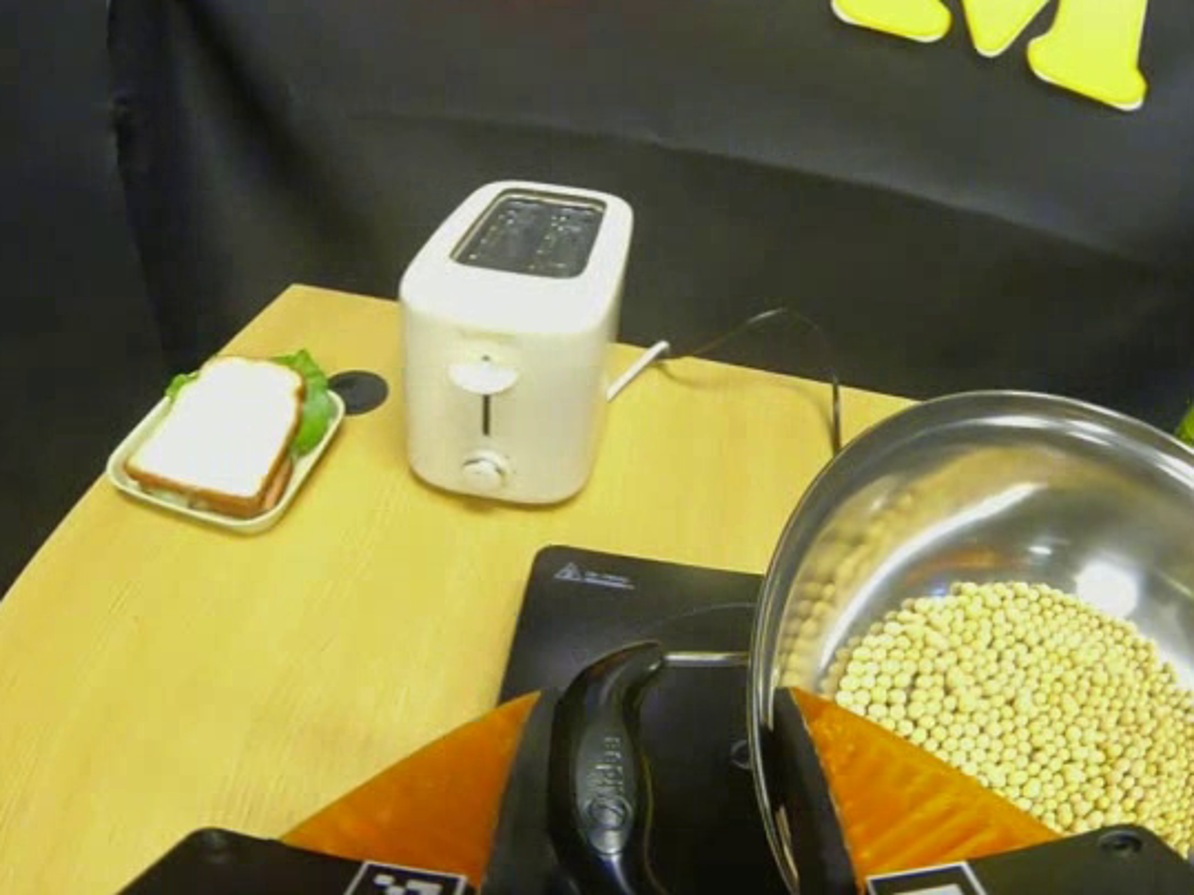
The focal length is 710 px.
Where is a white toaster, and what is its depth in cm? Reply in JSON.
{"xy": [515, 344], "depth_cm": 35.1}
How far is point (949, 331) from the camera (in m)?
0.718
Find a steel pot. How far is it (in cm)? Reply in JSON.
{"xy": [1159, 543], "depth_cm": 23.1}
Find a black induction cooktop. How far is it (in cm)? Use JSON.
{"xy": [616, 610], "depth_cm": 33.0}
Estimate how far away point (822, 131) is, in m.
0.591
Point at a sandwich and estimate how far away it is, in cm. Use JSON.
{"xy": [229, 439], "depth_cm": 35.8}
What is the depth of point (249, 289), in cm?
66.4
